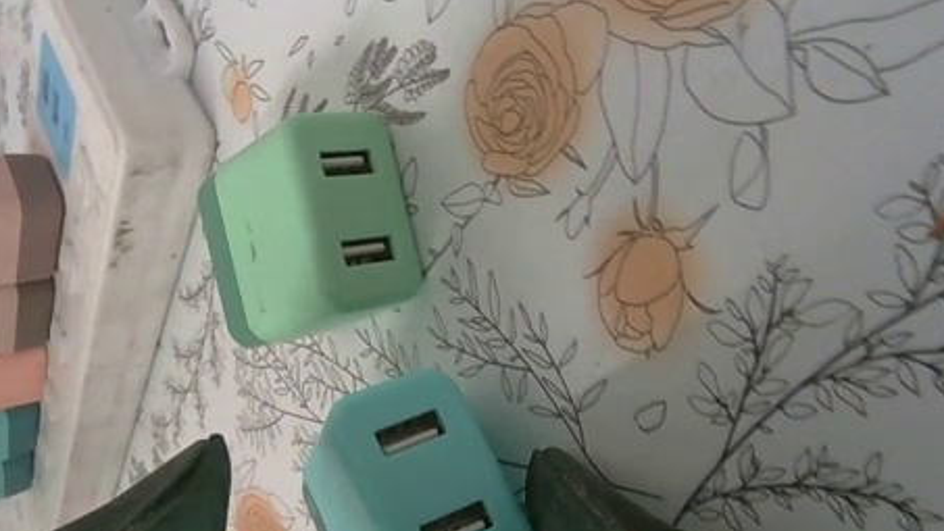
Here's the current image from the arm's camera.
To bring the tool in line with the white power strip, nudge it left.
Only counting the approach direction, the white power strip is forward of the fingertip plane by eleven centimetres.
The teal USB charger plug seen at <417, 513> lies at roughly fourteen centimetres from the camera.
